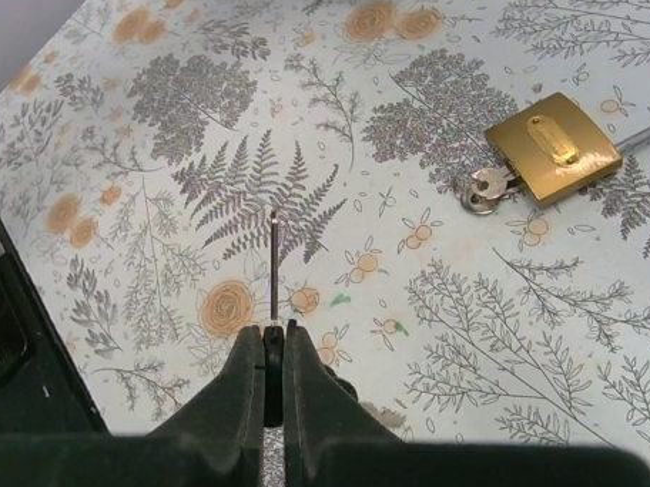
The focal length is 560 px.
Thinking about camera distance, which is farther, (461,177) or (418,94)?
(418,94)

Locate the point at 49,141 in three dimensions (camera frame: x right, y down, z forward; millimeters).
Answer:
(-274, -101, 540)

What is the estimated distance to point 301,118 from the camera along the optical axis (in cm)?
40.9

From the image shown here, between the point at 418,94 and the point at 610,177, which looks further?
the point at 418,94

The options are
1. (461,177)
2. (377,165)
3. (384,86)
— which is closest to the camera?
(461,177)

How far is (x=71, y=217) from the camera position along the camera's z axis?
1.549ft

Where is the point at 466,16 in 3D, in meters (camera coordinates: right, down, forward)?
(0.094, -0.152, 0.388)

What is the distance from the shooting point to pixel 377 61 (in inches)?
15.86

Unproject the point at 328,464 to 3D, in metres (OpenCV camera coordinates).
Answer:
(0.000, 0.014, 0.034)

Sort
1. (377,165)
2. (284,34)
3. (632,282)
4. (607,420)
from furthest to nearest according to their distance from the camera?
(284,34), (377,165), (632,282), (607,420)

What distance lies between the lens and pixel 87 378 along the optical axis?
383 mm

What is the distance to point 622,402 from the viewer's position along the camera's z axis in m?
0.252

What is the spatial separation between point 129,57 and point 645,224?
1.534ft

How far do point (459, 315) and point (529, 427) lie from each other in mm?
65

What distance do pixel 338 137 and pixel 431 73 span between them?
7.3cm

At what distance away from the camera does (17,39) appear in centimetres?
65.7

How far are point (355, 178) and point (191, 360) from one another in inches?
6.23

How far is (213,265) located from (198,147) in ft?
0.365

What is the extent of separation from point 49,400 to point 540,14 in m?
0.426

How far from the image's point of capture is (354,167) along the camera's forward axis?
0.370m

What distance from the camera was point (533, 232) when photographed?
303mm

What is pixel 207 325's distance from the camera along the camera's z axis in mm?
362
